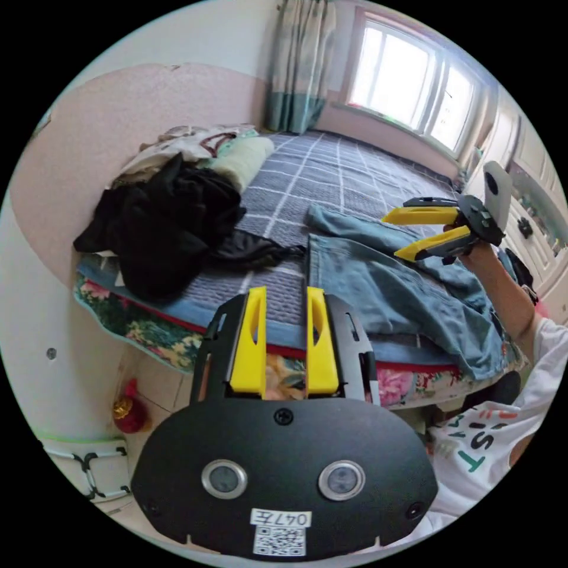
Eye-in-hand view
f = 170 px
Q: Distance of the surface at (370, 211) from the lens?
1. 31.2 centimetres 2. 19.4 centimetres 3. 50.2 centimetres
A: 3. 50.2 centimetres
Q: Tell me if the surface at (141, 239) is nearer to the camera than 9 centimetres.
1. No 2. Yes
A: 1. No
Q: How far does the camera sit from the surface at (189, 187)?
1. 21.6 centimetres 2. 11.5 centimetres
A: 1. 21.6 centimetres
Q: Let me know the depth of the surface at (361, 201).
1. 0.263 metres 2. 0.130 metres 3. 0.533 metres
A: 3. 0.533 metres
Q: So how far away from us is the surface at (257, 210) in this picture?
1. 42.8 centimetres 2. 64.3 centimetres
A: 1. 42.8 centimetres
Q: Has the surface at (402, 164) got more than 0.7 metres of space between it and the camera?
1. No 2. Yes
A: 2. Yes
